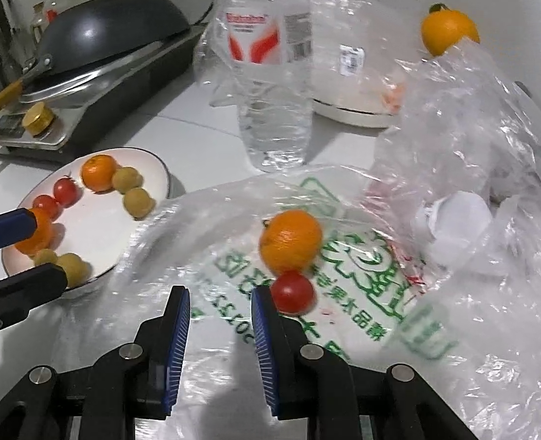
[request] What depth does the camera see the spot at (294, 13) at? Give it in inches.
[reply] around 7.3 inches
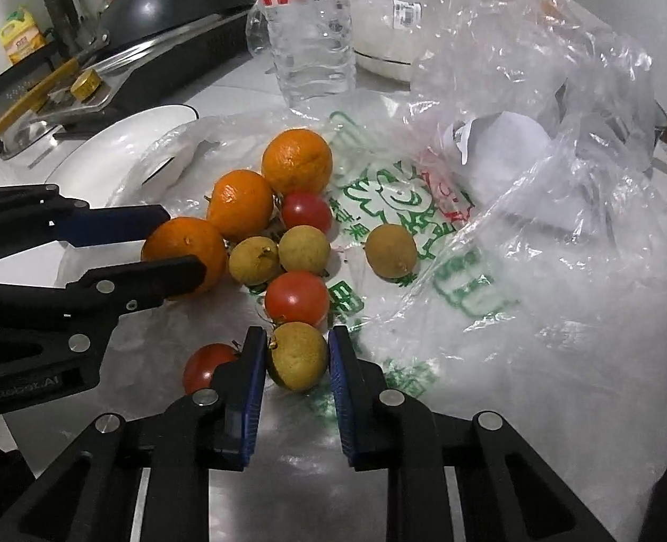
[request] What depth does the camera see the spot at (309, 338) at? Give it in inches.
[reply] around 4.5 inches
